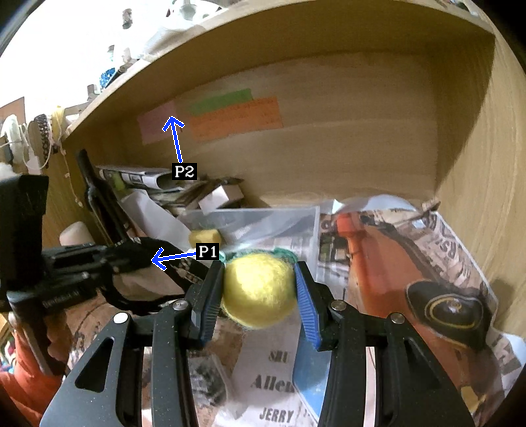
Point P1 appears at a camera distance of 14.8cm.
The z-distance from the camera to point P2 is 41.6cm.
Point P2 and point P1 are 40.3cm apart.
